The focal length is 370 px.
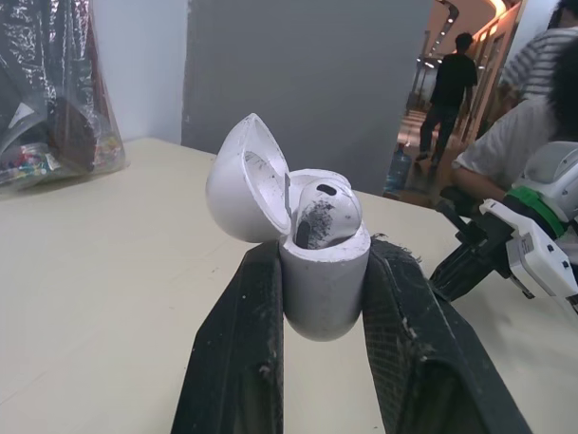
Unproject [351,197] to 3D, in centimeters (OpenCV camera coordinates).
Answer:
(1.4, -0.4, 8.2)

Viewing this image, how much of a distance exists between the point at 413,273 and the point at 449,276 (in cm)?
29.7

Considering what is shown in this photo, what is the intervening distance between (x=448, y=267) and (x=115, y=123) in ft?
1.697

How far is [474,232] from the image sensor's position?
332 mm

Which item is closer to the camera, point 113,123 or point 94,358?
point 94,358

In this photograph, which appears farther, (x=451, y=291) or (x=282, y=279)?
(x=451, y=291)

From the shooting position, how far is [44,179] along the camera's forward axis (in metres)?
0.471

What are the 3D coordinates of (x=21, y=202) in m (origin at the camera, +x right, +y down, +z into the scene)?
(-0.319, -0.017, 0.445)

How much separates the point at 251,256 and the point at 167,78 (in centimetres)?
83.4

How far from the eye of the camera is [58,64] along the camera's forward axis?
0.481 metres

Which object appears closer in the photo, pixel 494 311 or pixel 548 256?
pixel 548 256

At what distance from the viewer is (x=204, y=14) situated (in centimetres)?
81.8

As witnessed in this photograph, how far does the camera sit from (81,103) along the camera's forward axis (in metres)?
0.514

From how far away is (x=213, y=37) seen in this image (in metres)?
0.831

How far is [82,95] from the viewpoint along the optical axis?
1.694 feet

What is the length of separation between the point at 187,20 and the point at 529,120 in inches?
31.98

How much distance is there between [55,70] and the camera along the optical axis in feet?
1.563
